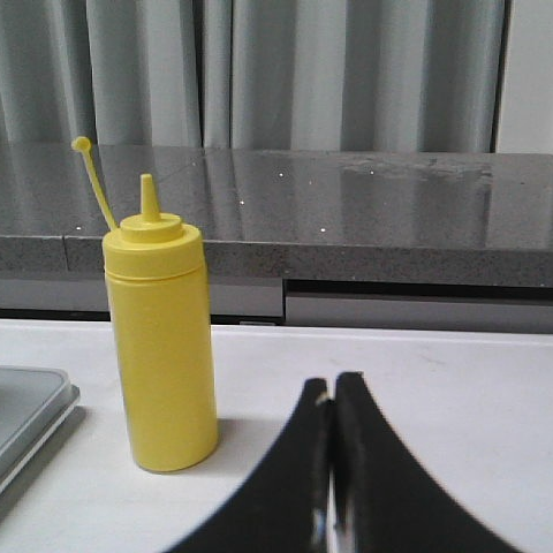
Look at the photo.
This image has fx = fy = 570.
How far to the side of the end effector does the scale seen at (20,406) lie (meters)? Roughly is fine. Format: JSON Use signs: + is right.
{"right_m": -0.22}
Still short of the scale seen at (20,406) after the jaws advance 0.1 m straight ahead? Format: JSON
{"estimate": true}
